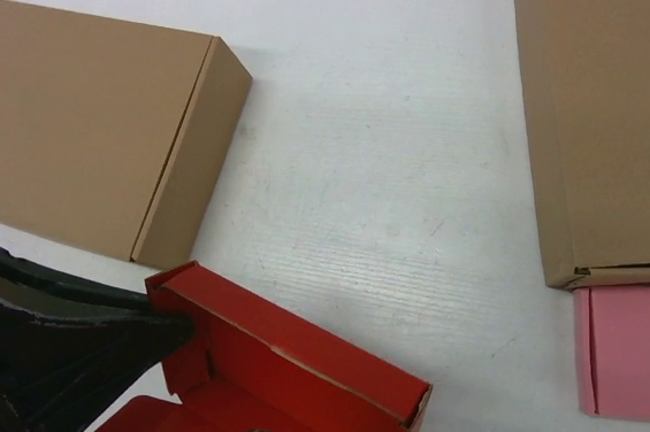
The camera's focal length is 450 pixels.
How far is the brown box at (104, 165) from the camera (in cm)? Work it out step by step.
True size: about 17.7 cm
Edges: (90, 249), (128, 22)
Size in the image = sqrt((128 - 90)^2 + (249 - 22)^2) = 230 px
Depth = focal length * true size / size in the image = 450 * 17.7 / 230 = 34.6 cm
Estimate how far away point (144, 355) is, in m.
0.202
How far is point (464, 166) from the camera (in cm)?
34.1
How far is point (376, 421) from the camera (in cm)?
21.0
